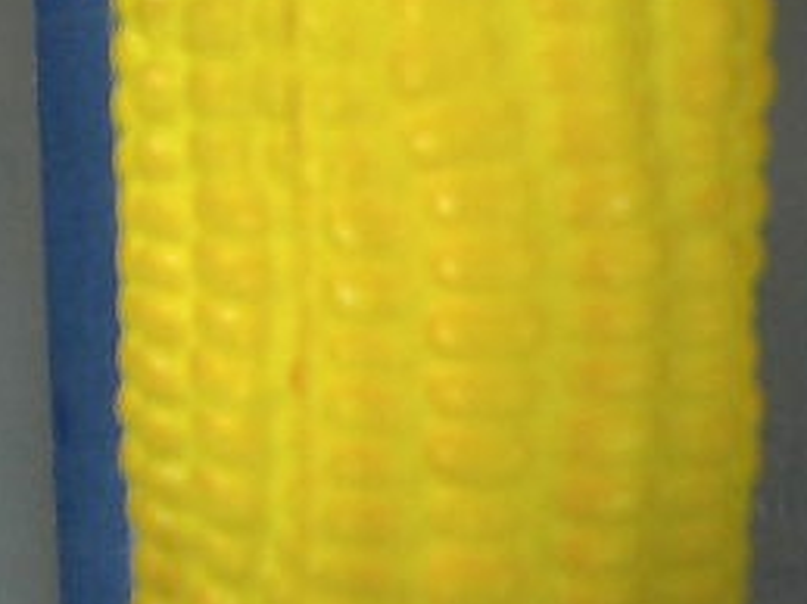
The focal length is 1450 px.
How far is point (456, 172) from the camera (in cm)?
9.4
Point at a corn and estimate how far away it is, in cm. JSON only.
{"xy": [444, 73], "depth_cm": 9.3}
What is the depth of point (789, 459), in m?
0.196
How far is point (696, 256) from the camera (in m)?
0.099
